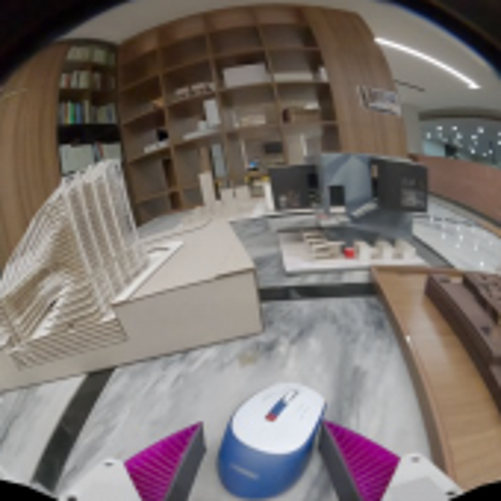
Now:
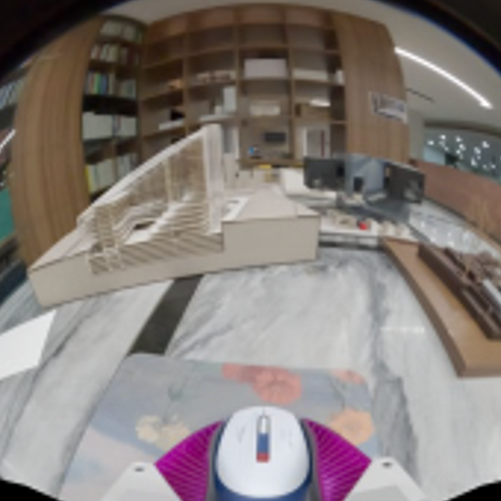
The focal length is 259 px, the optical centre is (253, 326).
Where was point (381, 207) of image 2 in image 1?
[371, 223]
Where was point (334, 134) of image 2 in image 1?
[327, 136]
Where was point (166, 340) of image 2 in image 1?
[57, 474]
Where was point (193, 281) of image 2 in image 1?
[104, 377]
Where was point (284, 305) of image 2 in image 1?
hidden
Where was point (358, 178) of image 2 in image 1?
[335, 186]
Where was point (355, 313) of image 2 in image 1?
hidden
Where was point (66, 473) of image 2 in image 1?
out of view
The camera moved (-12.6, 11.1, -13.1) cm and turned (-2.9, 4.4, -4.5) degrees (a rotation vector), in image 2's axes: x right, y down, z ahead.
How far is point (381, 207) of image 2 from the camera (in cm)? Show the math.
Match in image 1: (371, 223)
Lens distortion: too large to triangulate
Depth by eye ≈ 57.0 cm
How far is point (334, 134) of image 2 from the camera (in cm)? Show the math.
Match in image 1: (327, 136)
Lens distortion: too large to triangulate
Depth by eye ≈ 234.6 cm
